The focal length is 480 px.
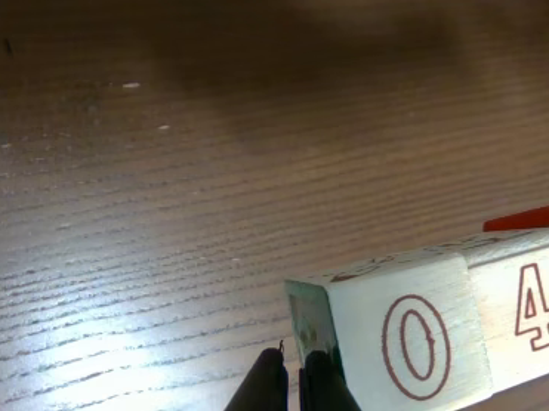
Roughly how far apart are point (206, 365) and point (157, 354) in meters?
0.021

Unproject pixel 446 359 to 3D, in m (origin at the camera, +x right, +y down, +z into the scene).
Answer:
(0.033, 0.030, 0.091)

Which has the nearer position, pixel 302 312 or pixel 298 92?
pixel 302 312

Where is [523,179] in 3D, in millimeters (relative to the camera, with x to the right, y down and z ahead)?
(130, -14, 245)

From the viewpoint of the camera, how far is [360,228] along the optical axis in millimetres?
213

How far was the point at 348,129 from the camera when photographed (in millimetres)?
202

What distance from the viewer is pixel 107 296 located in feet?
0.586

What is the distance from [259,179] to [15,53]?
0.305ft

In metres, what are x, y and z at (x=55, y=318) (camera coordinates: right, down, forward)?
(-0.078, 0.040, 0.173)

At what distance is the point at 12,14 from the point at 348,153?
0.130 m

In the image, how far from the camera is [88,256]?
17.4 cm

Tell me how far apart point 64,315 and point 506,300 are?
14.6 centimetres

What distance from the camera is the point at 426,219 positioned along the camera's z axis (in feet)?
0.741

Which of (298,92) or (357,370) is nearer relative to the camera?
(357,370)

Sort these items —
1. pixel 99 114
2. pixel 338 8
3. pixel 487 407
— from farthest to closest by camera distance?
pixel 487 407, pixel 338 8, pixel 99 114

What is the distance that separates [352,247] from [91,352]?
11.4 cm

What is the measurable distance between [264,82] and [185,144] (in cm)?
3.9

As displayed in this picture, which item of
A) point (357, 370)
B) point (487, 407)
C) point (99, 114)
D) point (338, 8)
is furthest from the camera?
point (487, 407)

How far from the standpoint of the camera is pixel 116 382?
18.6 centimetres

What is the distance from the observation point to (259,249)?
19.7 centimetres

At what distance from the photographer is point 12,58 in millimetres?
155

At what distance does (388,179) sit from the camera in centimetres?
21.4

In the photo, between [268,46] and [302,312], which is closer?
[302,312]
